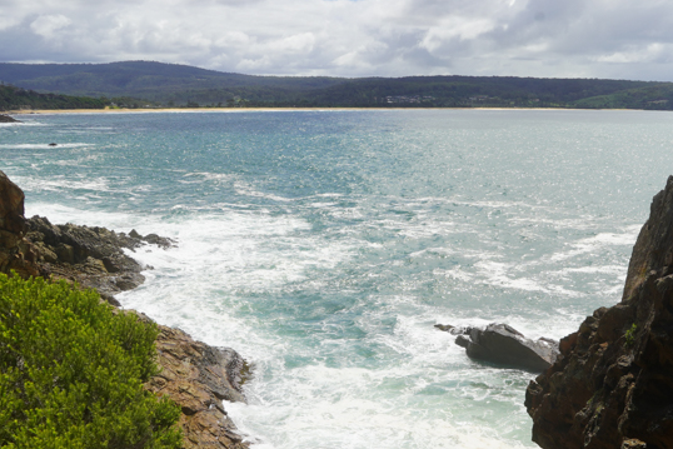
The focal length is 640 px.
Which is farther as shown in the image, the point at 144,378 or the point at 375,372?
the point at 375,372

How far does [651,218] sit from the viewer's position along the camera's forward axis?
18.2 metres

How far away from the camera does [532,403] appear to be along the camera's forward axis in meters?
17.7

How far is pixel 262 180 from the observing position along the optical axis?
78814 mm

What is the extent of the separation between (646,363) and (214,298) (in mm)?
26587

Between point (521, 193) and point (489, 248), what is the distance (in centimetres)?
2730

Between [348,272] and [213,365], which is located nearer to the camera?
[213,365]

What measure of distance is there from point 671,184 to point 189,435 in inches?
604

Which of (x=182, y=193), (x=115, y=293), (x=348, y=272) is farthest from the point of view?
(x=182, y=193)

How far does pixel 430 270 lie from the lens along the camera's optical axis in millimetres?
41966

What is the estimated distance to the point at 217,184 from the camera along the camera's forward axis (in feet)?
245

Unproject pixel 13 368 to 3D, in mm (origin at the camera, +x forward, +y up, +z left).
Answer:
(11280, -2477, 5419)

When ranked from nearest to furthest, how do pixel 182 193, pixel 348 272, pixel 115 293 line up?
pixel 115 293, pixel 348 272, pixel 182 193

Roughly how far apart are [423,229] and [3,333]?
44.4 metres

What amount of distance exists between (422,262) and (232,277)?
13148mm

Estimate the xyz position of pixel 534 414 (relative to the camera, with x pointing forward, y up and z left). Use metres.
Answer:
(16.92, -5.32, -5.55)

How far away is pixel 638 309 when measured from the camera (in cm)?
1413

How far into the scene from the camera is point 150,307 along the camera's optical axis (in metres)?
32.7

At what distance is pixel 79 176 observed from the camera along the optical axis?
7548 cm

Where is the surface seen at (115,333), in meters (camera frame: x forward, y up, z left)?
(13.83, -2.33, 4.58)

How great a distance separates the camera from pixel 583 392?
15.0 meters

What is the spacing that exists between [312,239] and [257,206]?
13.7 meters

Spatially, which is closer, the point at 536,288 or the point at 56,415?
the point at 56,415
